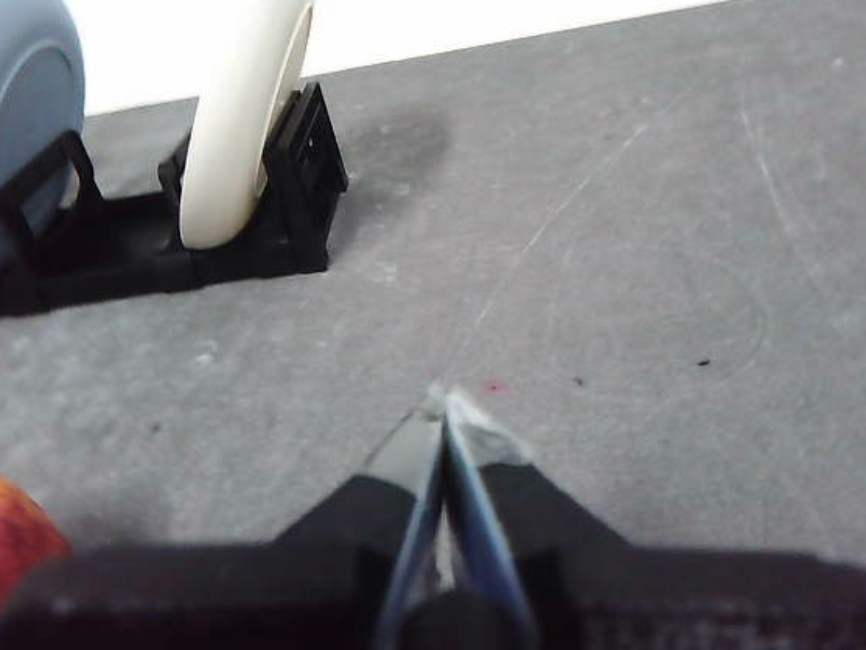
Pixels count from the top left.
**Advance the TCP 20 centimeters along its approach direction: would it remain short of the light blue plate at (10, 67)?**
Yes

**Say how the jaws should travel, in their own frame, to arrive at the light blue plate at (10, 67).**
The TCP reaches the light blue plate at (10, 67) after a tool-frame translation of 9.3 inches to the left, 1.5 inches up and 11.2 inches forward.

